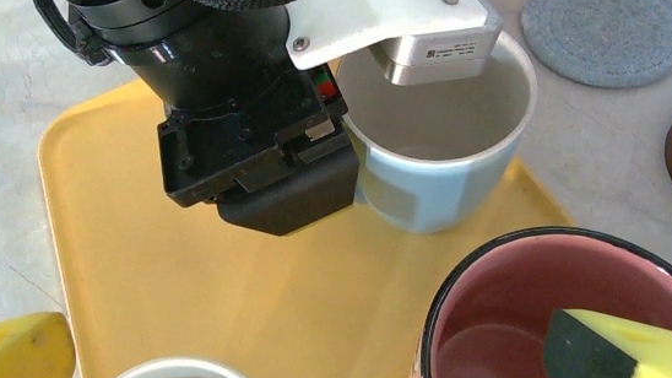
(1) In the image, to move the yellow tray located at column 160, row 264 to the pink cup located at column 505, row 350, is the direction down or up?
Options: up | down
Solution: down
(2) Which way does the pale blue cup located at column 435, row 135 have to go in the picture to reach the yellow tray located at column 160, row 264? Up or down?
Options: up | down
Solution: down
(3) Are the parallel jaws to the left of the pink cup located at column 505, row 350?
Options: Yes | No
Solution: Yes
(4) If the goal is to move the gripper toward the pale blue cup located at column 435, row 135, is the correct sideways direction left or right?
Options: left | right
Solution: right
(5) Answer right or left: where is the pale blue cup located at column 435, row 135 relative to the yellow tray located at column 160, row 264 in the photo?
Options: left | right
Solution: right
